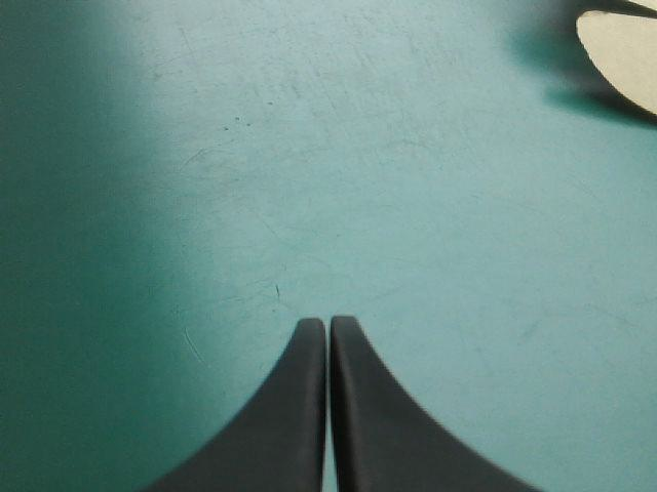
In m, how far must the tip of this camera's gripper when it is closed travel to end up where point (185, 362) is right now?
0.170

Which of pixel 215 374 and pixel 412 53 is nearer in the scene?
pixel 215 374

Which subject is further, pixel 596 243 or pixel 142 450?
pixel 596 243

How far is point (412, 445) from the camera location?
0.223ft

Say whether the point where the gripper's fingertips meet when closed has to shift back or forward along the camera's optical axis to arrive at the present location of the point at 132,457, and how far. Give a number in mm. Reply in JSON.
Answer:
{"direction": "forward", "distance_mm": 118}

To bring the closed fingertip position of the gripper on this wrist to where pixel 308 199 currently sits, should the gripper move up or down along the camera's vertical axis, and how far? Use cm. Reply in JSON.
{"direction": "up", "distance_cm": 4.6}

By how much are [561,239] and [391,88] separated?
17.6 cm

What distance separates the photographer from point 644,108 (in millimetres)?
410

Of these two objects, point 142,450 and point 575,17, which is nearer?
point 142,450

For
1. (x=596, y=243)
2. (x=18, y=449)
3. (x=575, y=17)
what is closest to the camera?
(x=18, y=449)

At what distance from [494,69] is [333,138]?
0.168 metres

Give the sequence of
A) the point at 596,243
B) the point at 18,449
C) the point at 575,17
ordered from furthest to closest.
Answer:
the point at 575,17
the point at 596,243
the point at 18,449

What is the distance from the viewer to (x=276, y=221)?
32.5cm

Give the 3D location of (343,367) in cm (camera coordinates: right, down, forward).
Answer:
(0.3, 2.7, 9.3)

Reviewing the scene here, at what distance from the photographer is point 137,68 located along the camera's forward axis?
411mm

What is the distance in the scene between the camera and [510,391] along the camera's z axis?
0.879 feet

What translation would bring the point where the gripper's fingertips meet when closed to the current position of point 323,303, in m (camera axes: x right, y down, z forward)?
(-0.002, 0.017, 0.172)

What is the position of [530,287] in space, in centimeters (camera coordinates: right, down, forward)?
(12.3, 4.0, 30.6)

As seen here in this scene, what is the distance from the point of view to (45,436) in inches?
9.51

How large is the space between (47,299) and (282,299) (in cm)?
12.9

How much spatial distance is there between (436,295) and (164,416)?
0.161 m

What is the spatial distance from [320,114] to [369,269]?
0.142 m

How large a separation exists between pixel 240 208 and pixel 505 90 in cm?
24.5

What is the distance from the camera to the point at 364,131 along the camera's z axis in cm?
38.1

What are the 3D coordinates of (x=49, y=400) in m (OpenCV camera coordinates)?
(-0.134, 0.088, 0.251)

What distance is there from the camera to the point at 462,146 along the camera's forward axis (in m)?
0.378

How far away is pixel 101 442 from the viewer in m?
0.242
